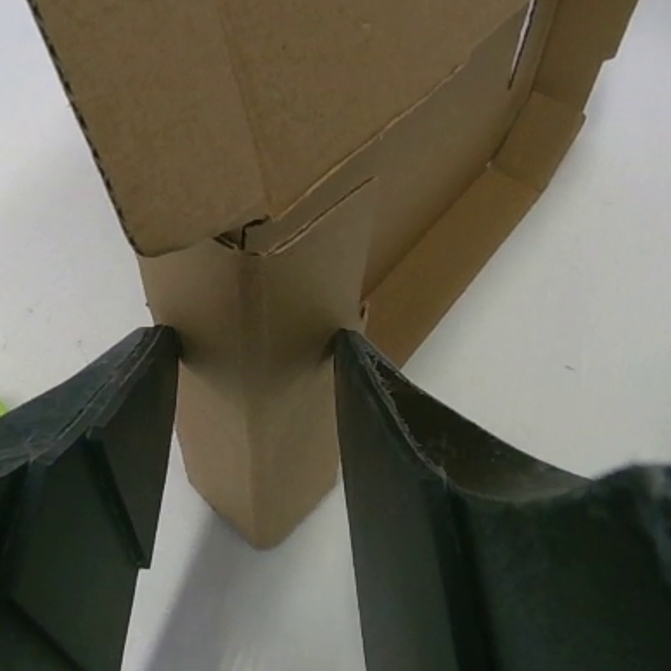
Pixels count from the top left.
How far left/right must the TCP travel to sit in line with the paper box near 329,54, in cm?
=> Right by 1.2 cm.
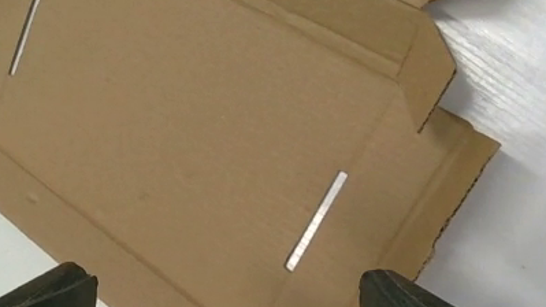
How far left/right must the TCP travel to sit in line with the cardboard near 156,84, in cm?
=> Left by 3.5 cm.
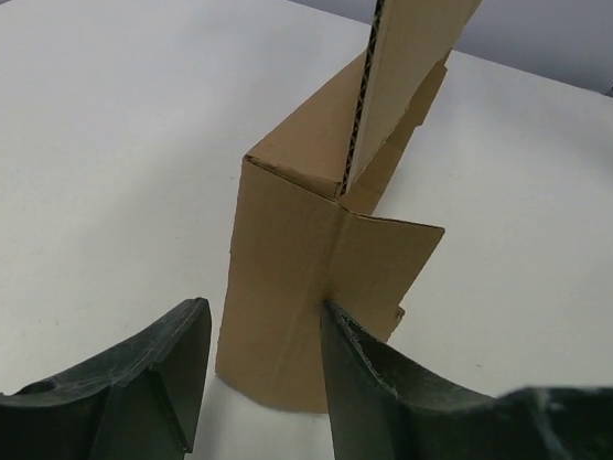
How far left/right must the TCP travel to sit in line with the paper box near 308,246, in cm?
=> Right by 1.4 cm.
